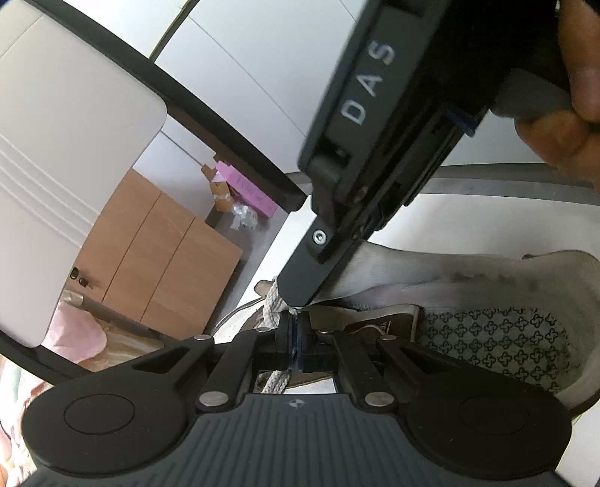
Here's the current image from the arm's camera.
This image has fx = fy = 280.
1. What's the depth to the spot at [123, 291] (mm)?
1018 millimeters.
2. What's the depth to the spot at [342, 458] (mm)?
41 millimeters.
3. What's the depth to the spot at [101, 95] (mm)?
174 millimeters.
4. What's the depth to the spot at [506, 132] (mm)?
524 millimeters.
